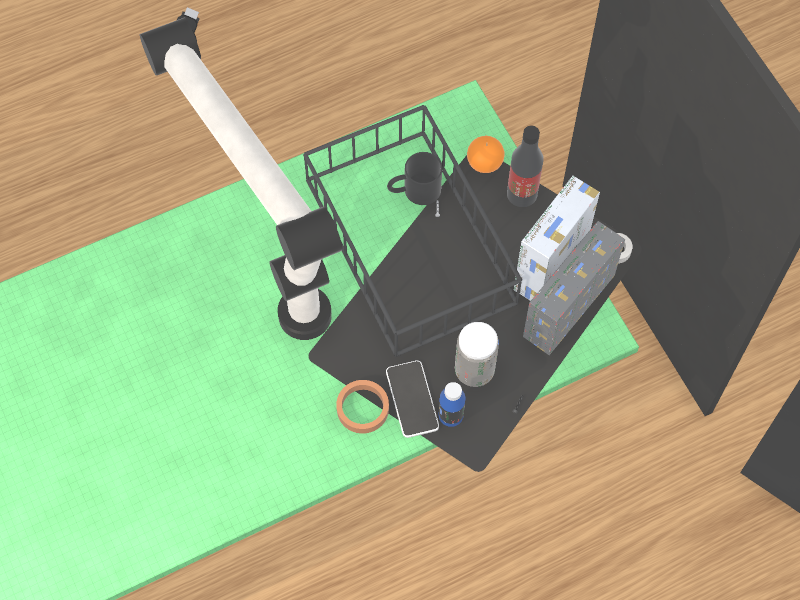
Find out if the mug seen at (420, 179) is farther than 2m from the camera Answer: yes
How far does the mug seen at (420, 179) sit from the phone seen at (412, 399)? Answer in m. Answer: 0.46
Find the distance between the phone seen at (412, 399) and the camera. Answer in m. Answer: 2.82
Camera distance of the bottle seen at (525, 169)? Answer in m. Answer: 2.87
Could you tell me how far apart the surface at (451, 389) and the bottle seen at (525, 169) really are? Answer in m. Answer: 0.46
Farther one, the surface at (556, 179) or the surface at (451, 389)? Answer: surface at (556, 179)
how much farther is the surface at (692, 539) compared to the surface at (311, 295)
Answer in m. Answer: 0.67
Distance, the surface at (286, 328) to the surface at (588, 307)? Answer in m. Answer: 0.57
